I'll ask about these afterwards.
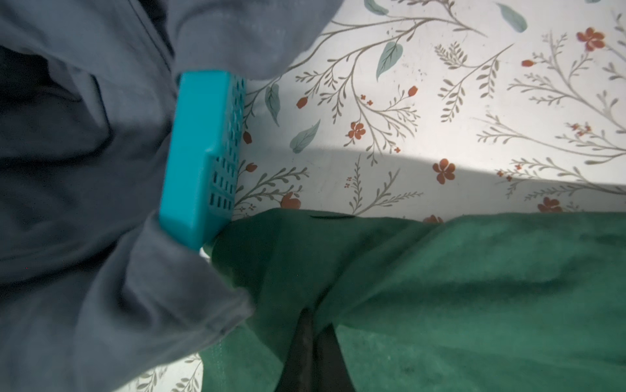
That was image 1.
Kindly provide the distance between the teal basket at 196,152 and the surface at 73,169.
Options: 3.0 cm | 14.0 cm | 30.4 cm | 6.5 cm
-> 14.0 cm
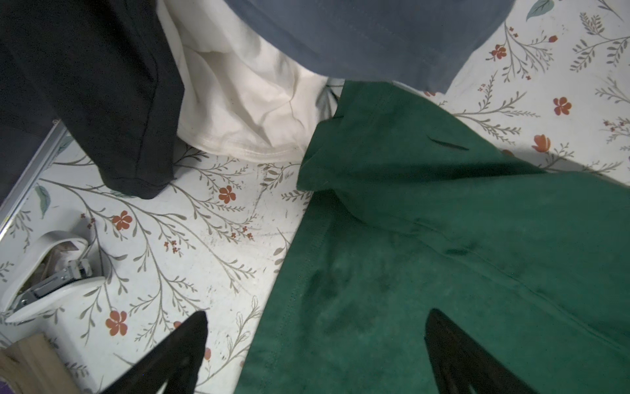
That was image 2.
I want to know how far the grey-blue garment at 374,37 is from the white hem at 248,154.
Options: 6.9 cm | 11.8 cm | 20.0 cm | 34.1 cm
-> 11.8 cm
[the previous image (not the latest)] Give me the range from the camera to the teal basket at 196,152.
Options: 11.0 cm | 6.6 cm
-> 6.6 cm
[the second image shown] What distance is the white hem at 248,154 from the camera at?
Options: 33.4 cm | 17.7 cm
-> 17.7 cm
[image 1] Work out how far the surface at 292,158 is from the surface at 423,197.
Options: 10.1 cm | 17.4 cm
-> 10.1 cm
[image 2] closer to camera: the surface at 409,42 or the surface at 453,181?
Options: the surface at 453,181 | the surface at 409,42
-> the surface at 409,42
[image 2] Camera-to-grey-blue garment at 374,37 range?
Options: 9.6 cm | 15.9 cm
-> 9.6 cm
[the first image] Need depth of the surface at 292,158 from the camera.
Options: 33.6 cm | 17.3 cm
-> 17.3 cm
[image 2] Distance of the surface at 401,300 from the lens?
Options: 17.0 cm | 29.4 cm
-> 17.0 cm
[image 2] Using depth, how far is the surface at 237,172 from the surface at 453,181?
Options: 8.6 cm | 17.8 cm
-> 17.8 cm
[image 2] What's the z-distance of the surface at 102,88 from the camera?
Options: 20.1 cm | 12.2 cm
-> 12.2 cm
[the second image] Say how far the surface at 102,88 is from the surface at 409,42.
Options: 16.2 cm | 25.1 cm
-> 16.2 cm
